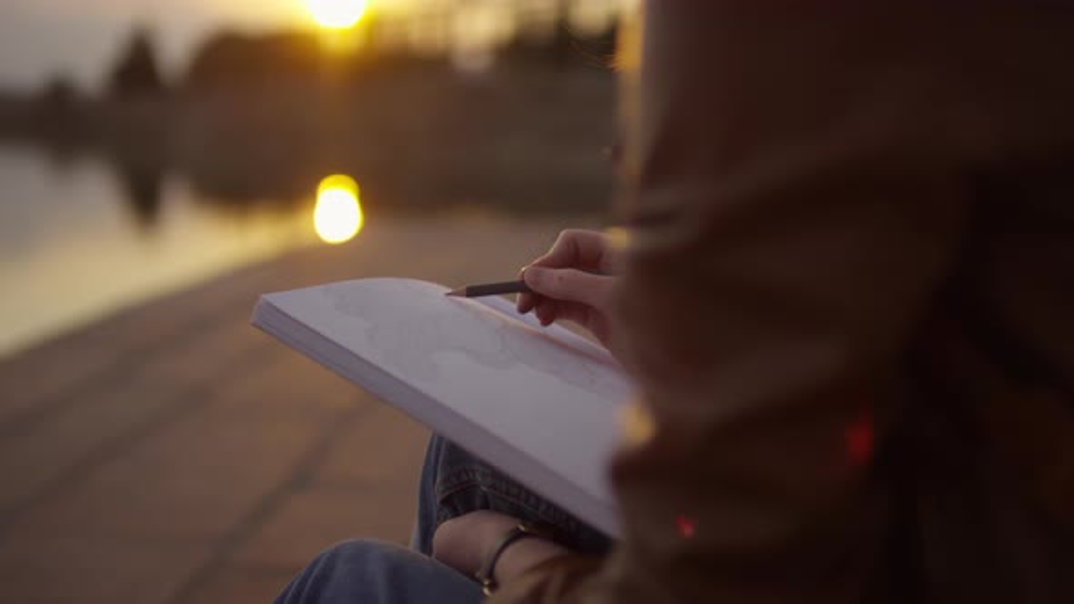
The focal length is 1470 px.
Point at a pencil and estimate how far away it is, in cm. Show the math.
Position in the image: (490, 290)
Edges: (446, 293), (528, 286)
Size in pixels = √((528 - 446)² + (293 - 286)²) = 82 px
Real size ≈ 6.0 cm
Depth = focal length × real size / size in pixels = 1470 × 6.0 / 82 = 107.6 cm
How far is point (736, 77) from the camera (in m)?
0.633
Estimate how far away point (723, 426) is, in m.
0.633
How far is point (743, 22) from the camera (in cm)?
63.3
